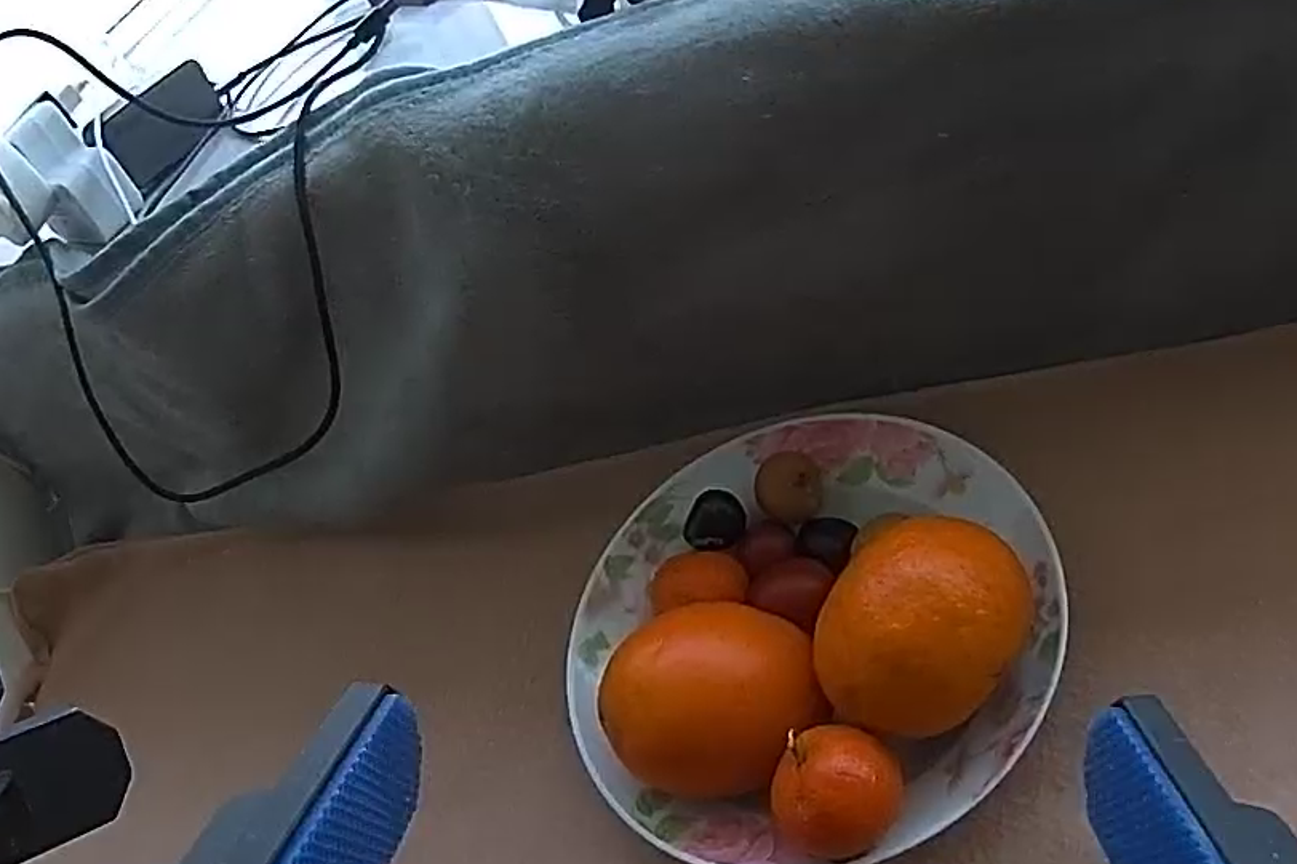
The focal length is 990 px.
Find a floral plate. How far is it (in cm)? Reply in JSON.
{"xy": [1037, 695], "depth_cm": 28.1}
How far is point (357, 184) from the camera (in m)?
0.32
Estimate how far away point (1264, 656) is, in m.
0.28
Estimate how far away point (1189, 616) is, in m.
0.30
